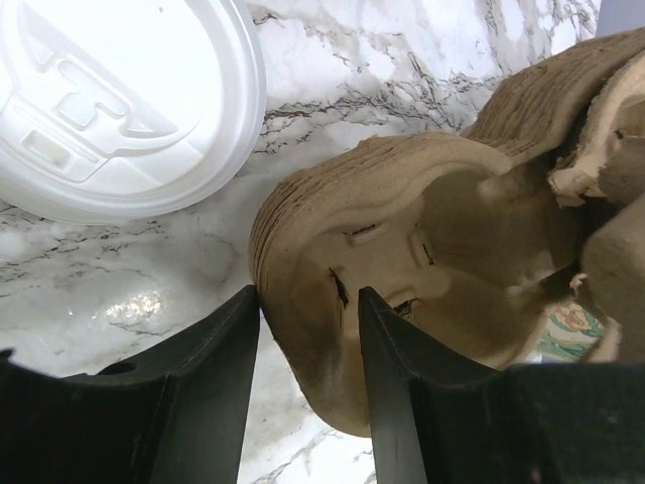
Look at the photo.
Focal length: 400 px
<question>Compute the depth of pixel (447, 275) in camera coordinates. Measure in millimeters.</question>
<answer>185 mm.</answer>
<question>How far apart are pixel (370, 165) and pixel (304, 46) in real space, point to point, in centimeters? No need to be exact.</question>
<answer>12 cm.</answer>
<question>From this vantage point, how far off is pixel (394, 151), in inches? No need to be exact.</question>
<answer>6 in.</answer>
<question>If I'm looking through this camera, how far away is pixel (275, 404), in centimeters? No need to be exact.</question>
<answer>25 cm.</answer>
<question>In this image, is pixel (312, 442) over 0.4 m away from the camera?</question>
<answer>No.</answer>
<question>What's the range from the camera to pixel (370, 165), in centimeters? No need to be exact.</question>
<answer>14 cm.</answer>
